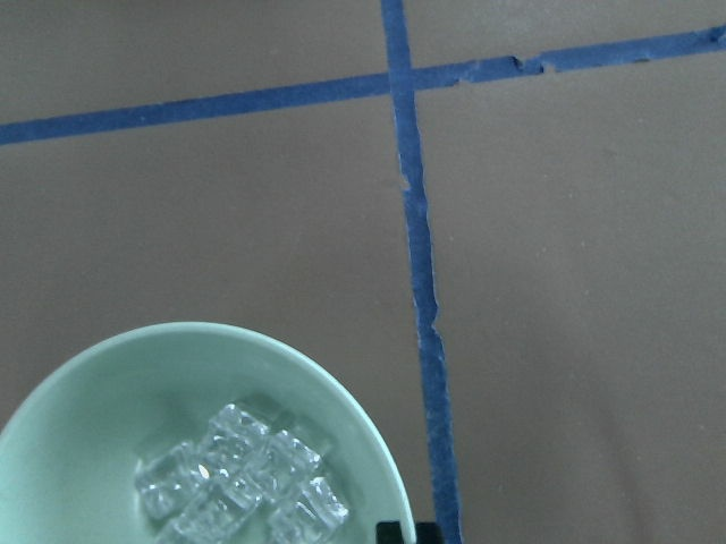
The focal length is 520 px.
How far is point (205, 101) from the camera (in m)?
0.230
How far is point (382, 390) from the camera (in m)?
0.206
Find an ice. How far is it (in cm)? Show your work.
Position in the image: (167, 482)
Edges: (141, 496), (198, 468)
Size in the image = sqrt((198 - 141)^2 + (496 - 468)^2) = 64 px
Real size ≈ 2.4 cm
Depth = focal length * real size / size in the image = 520 * 2.4 / 64 = 19.5 cm
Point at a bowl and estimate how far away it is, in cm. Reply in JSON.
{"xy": [142, 391], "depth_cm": 18.7}
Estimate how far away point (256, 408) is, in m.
0.197
